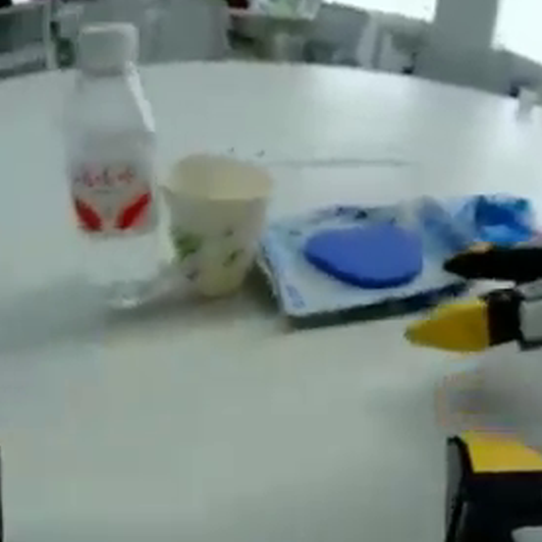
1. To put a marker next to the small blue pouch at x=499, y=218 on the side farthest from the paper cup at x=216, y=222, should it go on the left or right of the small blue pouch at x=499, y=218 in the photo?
Right
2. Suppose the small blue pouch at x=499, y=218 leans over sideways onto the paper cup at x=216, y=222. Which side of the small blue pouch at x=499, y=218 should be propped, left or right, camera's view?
Left
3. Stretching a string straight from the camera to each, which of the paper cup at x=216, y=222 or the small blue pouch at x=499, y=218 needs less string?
The paper cup
